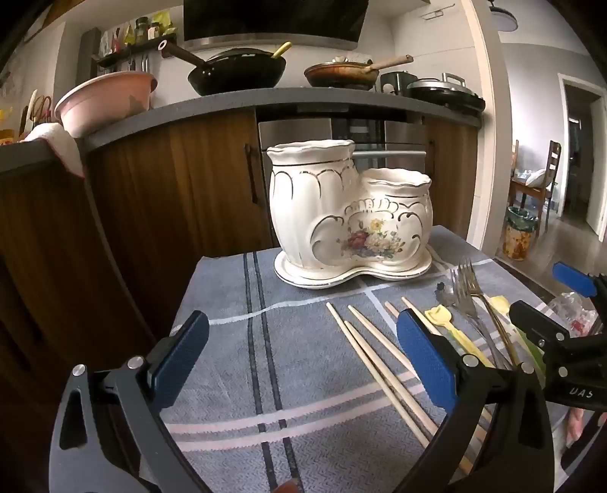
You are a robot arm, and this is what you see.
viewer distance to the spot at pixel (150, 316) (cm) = 60.4
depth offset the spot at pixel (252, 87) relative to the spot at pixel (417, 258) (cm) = 40.5
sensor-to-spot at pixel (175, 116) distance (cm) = 40.4
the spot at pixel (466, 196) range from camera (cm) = 90.1
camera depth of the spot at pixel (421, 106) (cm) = 60.3
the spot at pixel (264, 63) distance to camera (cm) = 56.6
